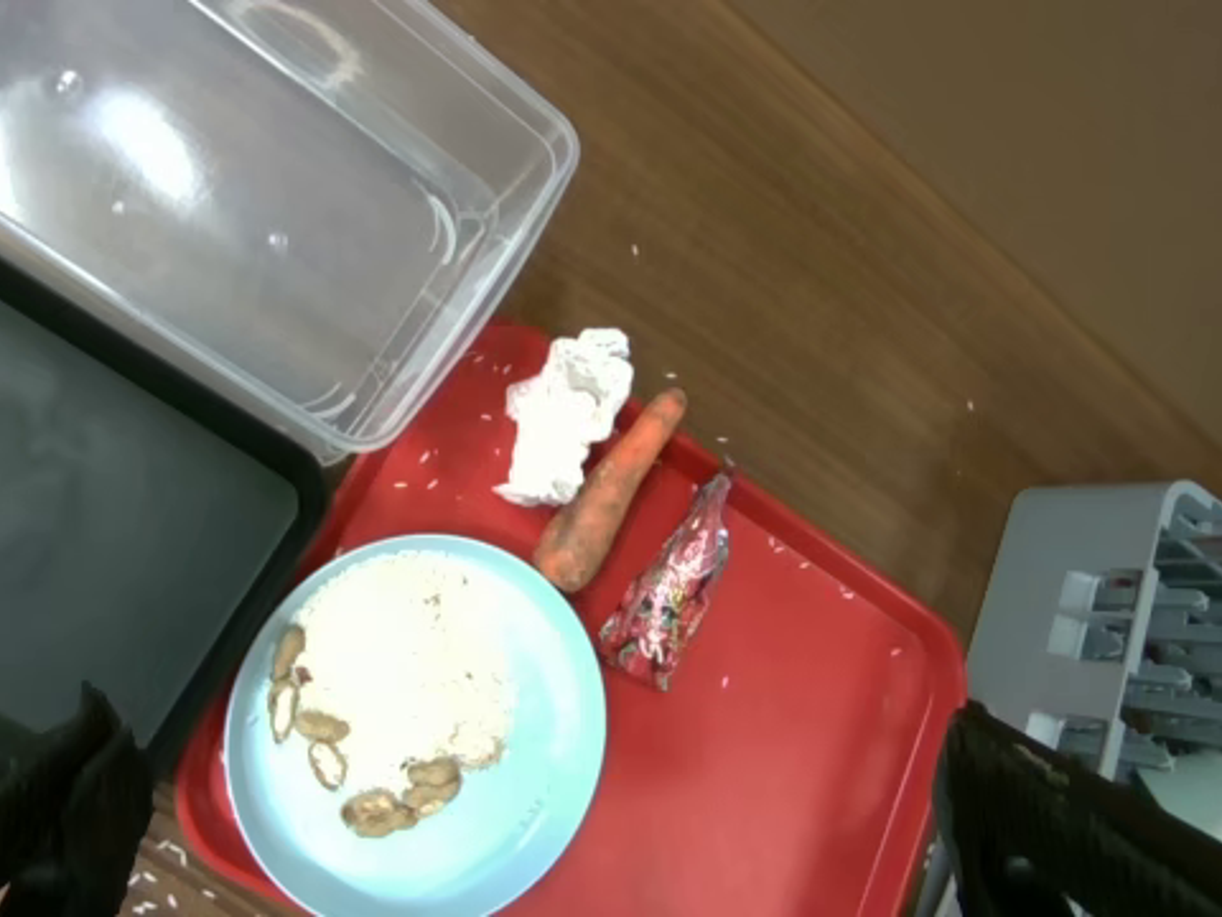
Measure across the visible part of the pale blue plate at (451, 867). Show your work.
True span ≈ 18.3 cm
Opposite edges: (227, 725), (604, 725)
Span in the image = 604 − 227 = 377 px
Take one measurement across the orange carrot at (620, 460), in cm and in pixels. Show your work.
True span ≈ 12.0 cm
Opposite edges: (553, 582), (657, 395)
Span in the image = √((657 − 553)² + (582 − 395)²) = 214 px
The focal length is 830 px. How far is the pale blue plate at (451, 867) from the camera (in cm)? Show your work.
Depth = focal length × true span ÷ span in the image = 830 × 18.3 ÷ 377 = 40.3 cm
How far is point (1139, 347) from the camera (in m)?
0.649
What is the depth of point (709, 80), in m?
0.545
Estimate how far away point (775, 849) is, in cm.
47.4
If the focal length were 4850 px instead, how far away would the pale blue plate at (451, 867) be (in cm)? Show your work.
Depth = focal length × true span ÷ span in the image = 4850 × 18.3 ÷ 377 = 235.4 cm
